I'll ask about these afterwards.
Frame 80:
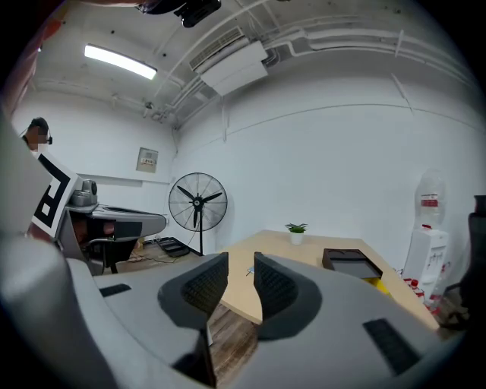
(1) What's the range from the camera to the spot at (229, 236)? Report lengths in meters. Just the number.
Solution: 1.53
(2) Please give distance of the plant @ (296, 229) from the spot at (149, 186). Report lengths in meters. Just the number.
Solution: 2.88
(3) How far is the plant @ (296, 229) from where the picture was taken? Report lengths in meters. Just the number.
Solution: 0.78
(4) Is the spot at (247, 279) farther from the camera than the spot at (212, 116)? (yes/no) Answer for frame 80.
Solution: No
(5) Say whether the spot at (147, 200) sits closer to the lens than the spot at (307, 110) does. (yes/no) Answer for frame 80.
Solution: No
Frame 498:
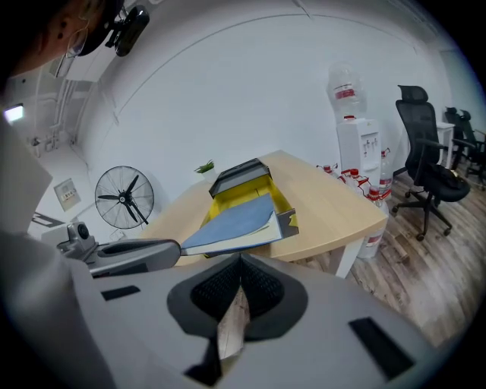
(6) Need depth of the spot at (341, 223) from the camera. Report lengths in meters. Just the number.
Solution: 0.16
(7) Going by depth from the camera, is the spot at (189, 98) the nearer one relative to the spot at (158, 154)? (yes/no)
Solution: Yes
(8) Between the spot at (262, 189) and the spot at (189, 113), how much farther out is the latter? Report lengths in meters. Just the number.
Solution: 0.49
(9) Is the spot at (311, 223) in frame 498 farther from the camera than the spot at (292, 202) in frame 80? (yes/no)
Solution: No
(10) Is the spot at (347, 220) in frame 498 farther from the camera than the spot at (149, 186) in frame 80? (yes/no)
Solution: No
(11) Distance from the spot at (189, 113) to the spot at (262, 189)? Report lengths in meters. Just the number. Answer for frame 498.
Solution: 1.05
